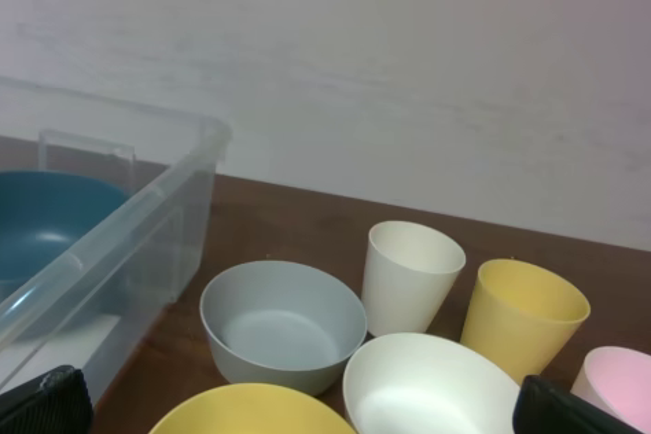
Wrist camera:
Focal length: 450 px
Q: If someone said the camera shows the yellow cup @ (521, 331) on the gripper's left, would you disagree or agree?
A: disagree
Q: Should someone behind the camera, looking the same way, grab the yellow cup @ (521, 331) with their right or left hand if they want to reach across their body?
A: left
